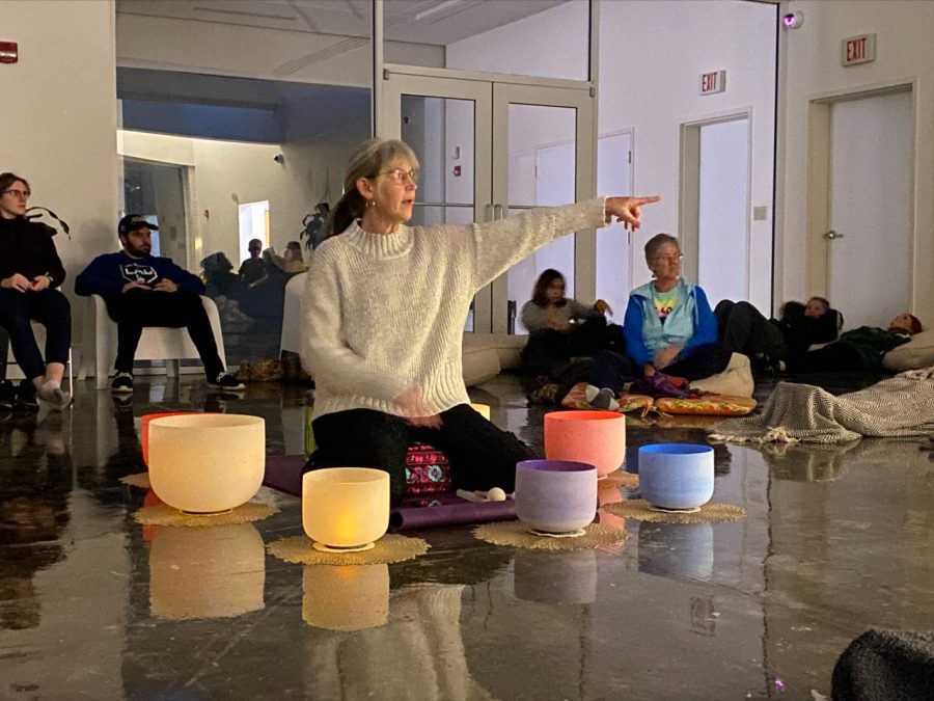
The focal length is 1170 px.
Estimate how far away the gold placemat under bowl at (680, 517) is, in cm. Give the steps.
Edge pixels: (603, 509), (745, 514)
Actual size ≈ 33.7 cm
Size in the image = √((745 − 603)² + (514 − 509)²) = 142 px
Depth = focal length × actual size ÷ size in the image = 1170 × 33.7 ÷ 142 = 277.7 cm
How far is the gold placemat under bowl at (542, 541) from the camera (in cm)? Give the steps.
Edge pixels: (473, 534), (626, 538)
Actual size ≈ 32.8 cm
Size in the image = √((626 − 473)² + (538 − 534)²) = 153 px
Depth = focal length × actual size ÷ size in the image = 1170 × 32.8 ÷ 153 = 250.8 cm
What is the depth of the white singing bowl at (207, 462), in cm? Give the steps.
Edge pixels: (147, 462), (265, 462)
Actual size ≈ 26.8 cm
Size in the image = 265 − 147 = 118 px
Depth = focal length × actual size ÷ size in the image = 1170 × 26.8 ÷ 118 = 265.7 cm
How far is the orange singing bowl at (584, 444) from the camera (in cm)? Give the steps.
Edge pixels: (543, 444), (626, 444)
Actual size ≈ 22.0 cm
Size in the image = 626 − 543 = 83 px
Depth = focal length × actual size ÷ size in the image = 1170 × 22.0 ÷ 83 = 310.1 cm
